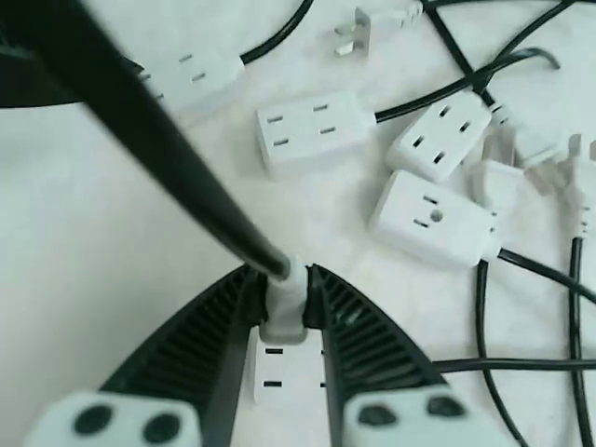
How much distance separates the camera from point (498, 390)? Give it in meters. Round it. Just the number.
0.19

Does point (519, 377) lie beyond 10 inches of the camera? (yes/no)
no

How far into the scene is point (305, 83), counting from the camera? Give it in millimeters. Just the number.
220

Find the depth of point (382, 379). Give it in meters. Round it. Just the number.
0.08

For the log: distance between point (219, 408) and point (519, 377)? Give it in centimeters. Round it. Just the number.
16

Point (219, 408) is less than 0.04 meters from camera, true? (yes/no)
no

